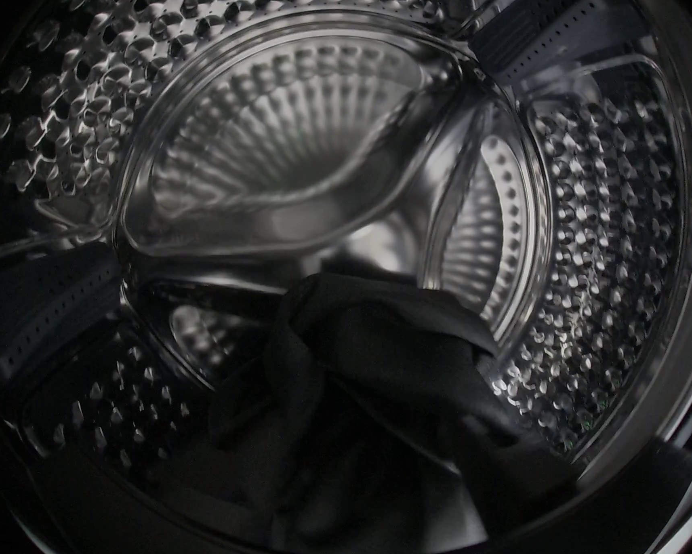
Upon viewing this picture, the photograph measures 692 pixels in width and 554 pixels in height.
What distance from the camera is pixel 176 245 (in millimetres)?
154

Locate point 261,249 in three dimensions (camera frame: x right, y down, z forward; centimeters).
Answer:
(-6.6, -2.1, 15.8)

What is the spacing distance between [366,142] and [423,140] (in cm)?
4.8

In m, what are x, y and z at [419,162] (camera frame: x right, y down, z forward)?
(0.058, -0.093, 0.150)

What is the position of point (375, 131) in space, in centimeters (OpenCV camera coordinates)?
(2.2, -11.9, 14.9)

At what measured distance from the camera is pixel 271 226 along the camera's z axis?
0.509 feet

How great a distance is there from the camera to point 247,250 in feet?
0.518

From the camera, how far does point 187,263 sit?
0.160 meters

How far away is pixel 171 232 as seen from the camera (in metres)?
0.153

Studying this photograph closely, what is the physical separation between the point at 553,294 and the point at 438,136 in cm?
23.7

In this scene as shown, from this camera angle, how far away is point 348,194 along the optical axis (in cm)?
15.3

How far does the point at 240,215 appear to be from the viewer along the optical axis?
0.152m

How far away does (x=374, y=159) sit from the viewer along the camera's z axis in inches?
5.91

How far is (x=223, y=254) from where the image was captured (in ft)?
0.519

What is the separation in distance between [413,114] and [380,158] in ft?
0.181
